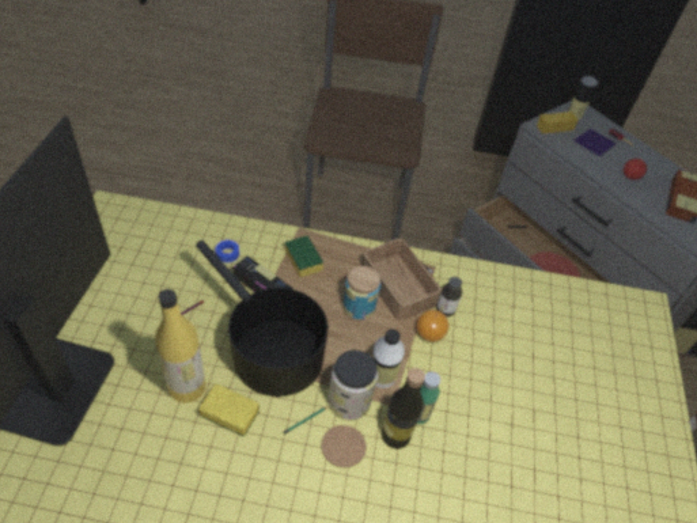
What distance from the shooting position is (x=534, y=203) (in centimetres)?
225.7

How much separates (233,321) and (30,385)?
423mm

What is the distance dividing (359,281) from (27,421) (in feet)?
2.349

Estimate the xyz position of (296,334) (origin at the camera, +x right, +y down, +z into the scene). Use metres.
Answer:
(-0.113, 0.161, 1.380)

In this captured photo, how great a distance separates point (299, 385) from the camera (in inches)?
49.78

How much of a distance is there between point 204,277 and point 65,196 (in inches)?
16.14

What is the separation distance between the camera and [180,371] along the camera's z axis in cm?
116.0

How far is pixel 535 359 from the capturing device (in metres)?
1.400

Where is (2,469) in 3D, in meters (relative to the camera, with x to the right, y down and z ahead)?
(-0.640, 0.384, 1.125)

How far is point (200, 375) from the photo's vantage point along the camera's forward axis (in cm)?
121.5

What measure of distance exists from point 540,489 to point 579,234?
1158 millimetres

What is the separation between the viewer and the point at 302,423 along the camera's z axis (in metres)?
1.239

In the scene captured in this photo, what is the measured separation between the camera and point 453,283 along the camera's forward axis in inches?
54.83

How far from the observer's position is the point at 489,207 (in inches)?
94.57
